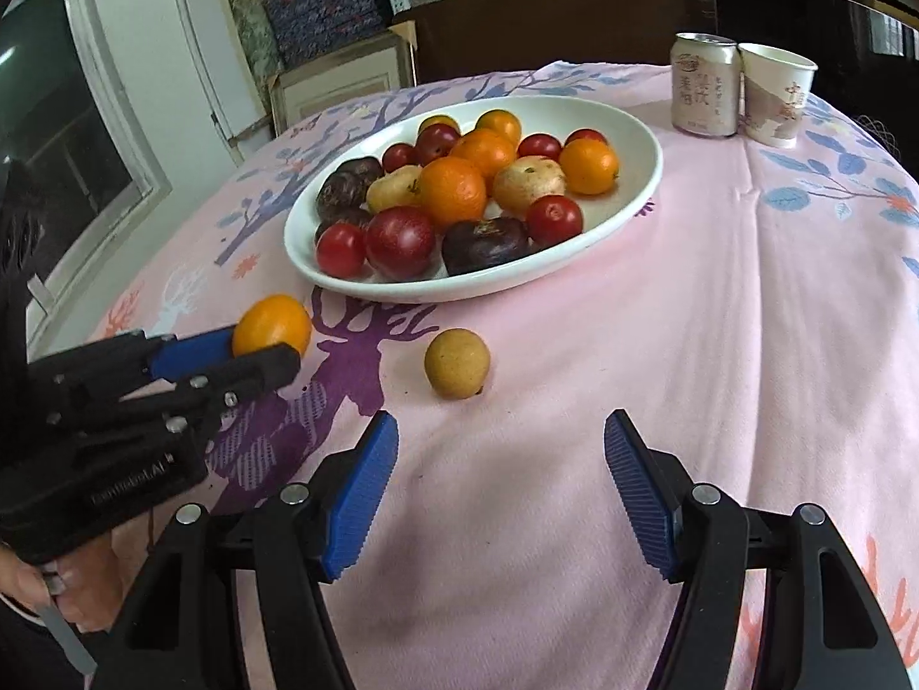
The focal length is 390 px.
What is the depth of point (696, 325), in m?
0.162
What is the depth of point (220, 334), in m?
0.147
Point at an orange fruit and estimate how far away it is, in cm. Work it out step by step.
Position in the image: (452, 189)
Edges: (419, 201), (484, 181)
Span in the image = sqrt((484 - 419)**2 + (201 - 181)**2) = 68 px
Real span ~ 3.6 cm
Distance from the camera = focal length * real span / span in the image = 390 * 3.6 / 68 = 20.6 cm
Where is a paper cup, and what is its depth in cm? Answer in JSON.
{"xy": [777, 77], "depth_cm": 20.8}
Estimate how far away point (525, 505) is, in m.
0.128
